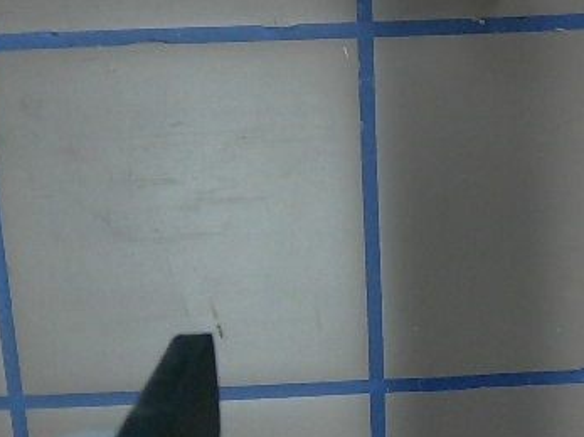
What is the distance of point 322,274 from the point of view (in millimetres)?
516

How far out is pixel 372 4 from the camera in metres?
0.466

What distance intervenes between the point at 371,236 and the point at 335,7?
0.146 m

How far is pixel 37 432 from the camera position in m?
0.566

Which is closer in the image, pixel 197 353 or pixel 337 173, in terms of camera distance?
pixel 197 353

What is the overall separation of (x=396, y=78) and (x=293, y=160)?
8.3cm

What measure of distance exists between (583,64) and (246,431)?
32.7 cm

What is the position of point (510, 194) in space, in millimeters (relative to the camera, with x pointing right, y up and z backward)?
(139, 15, -489)

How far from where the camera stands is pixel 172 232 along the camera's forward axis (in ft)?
1.698

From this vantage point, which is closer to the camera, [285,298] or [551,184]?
[551,184]

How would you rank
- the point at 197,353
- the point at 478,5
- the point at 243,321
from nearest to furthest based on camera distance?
the point at 197,353
the point at 478,5
the point at 243,321

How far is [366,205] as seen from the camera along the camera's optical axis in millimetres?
500

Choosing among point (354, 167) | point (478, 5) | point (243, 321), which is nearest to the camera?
point (478, 5)

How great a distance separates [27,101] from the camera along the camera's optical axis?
503 mm

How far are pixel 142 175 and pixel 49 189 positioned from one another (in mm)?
59

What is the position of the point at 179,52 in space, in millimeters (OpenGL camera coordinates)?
(-68, 101, -486)

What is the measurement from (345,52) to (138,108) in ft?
0.433

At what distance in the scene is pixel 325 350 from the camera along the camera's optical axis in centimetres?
53.0

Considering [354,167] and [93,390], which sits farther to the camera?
[93,390]

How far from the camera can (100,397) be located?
55.4 centimetres

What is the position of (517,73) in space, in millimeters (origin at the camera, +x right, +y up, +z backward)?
(138, 89, -468)

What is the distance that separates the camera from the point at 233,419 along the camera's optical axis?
549 millimetres

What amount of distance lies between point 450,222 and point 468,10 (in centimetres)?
13.4
